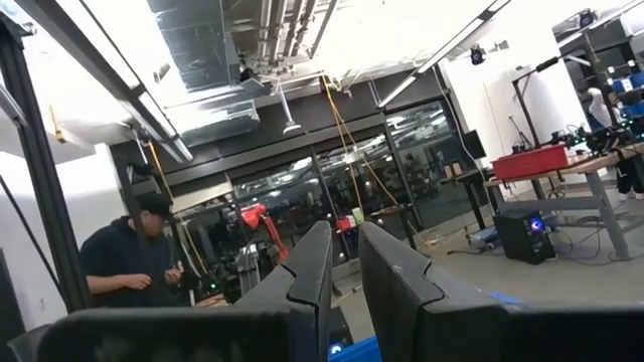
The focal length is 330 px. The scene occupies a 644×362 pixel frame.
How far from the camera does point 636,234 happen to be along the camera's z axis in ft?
9.34

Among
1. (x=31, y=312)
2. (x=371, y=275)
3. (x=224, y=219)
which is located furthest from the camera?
(x=224, y=219)

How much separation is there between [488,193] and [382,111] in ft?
7.61

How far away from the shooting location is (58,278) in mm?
642

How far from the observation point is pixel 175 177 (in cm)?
511.3

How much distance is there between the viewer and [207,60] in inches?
101.78

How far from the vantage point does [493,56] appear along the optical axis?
519.1 centimetres

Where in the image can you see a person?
(132,262)

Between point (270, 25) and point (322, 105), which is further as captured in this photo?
point (322, 105)

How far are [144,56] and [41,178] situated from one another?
2.63 metres

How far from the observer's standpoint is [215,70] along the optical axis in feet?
9.15

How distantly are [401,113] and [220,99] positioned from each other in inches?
121.87

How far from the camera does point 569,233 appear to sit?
3.25m

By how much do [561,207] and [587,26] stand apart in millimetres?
3542

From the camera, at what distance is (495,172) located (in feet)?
11.46

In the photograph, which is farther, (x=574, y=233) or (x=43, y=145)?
(x=574, y=233)

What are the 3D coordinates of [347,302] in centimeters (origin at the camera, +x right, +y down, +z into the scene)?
(33.0, 150.4, 395.6)

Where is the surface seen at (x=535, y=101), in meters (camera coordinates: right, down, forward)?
(2.550, -0.908, 3.843)
